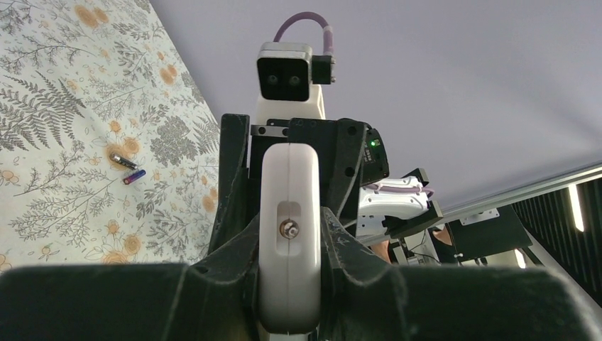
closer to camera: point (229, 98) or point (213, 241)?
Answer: point (213, 241)
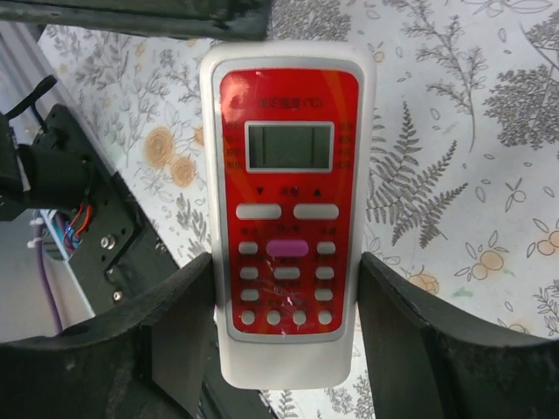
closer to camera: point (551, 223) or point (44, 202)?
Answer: point (551, 223)
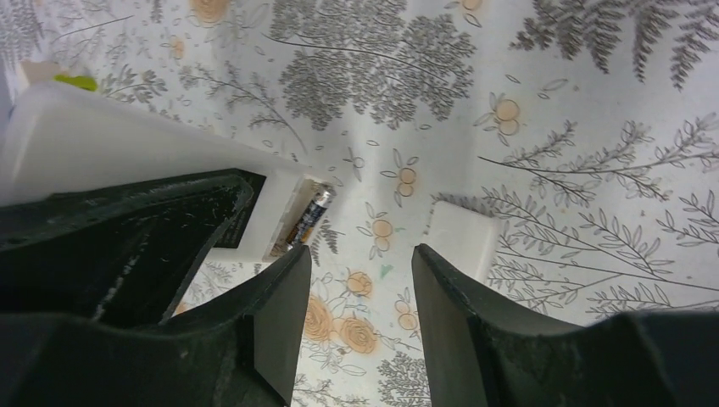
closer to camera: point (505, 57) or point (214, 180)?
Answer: point (214, 180)
